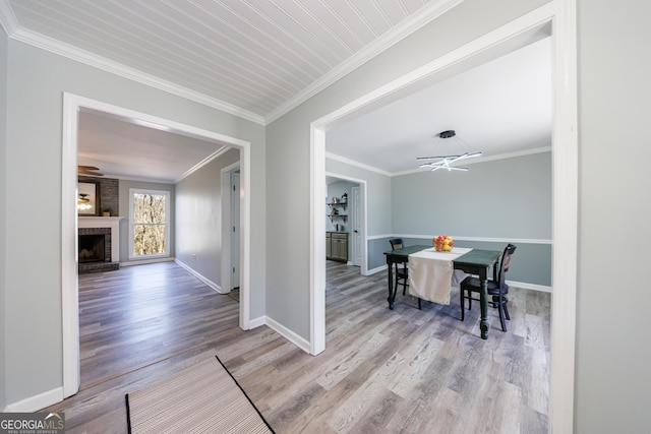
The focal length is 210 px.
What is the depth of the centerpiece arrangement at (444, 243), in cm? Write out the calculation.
Endpoints: (433, 243), (454, 243)
Physical span ≈ 31.9 cm
Span in the image = 454 − 433 = 21 px
Distance from the camera = focal length × physical span / span in the image = 210 × 31.9 / 21 = 319.0 cm
